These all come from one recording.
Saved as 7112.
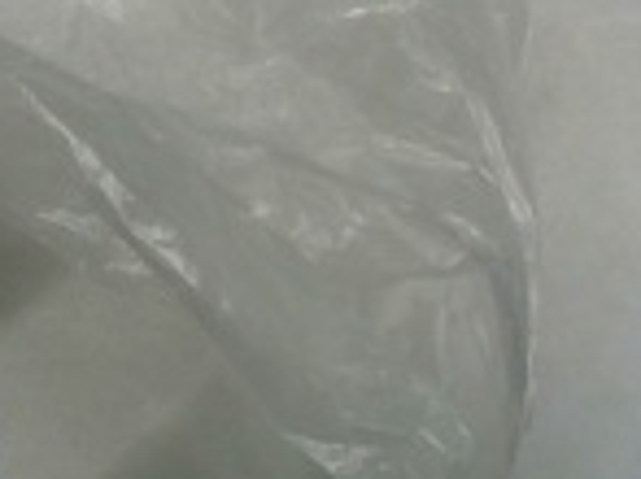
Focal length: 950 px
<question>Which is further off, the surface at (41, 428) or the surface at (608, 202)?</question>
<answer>surface at (608, 202)</answer>
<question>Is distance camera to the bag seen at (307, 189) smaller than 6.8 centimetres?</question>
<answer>No.</answer>
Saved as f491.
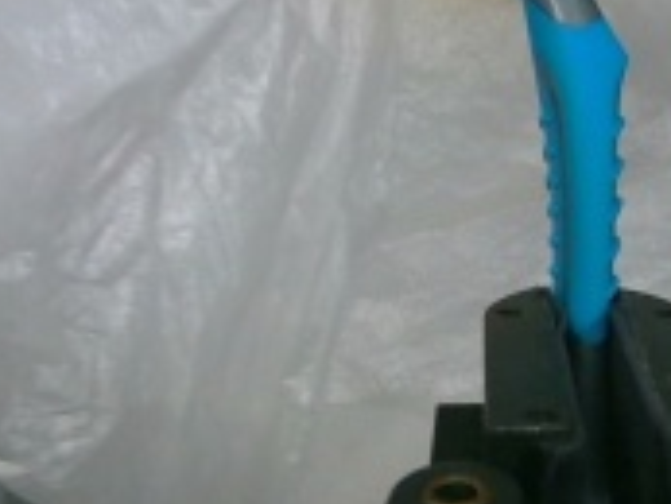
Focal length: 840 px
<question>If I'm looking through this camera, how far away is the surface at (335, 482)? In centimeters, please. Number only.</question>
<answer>21.5</answer>
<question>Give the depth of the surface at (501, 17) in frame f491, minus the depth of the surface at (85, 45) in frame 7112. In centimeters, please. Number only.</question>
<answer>14.3</answer>
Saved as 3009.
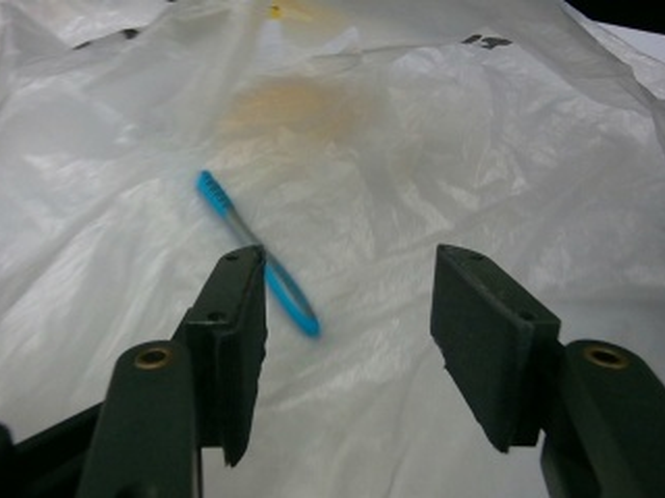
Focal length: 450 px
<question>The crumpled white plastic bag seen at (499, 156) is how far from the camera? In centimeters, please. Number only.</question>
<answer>26.6</answer>
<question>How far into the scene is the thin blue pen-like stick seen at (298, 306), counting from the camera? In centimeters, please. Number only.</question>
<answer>20.9</answer>
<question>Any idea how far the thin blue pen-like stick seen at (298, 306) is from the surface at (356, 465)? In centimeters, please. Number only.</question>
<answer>7.2</answer>
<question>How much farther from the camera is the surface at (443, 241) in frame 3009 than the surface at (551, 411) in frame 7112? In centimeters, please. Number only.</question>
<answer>9.4</answer>
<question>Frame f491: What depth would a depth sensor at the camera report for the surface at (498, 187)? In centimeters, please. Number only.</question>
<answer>26.0</answer>
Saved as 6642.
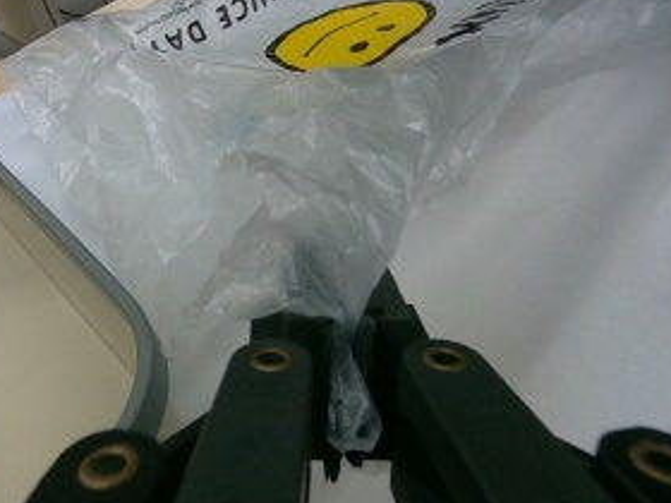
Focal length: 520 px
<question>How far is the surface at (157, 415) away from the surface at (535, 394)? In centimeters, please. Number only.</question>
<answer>15.5</answer>
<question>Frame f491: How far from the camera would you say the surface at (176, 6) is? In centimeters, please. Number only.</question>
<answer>29.2</answer>
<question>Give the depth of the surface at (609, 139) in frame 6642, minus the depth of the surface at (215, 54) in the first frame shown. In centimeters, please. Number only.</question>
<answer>15.4</answer>
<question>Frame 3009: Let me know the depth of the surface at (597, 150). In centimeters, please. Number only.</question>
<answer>26.8</answer>
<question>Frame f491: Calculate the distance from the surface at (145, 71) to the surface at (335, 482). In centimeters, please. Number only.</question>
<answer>14.4</answer>
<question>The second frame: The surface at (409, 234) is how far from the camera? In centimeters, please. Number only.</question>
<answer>25.2</answer>
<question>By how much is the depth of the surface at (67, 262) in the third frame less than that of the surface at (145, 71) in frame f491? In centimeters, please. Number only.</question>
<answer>6.2</answer>
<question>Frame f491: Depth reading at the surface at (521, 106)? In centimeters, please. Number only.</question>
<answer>27.6</answer>
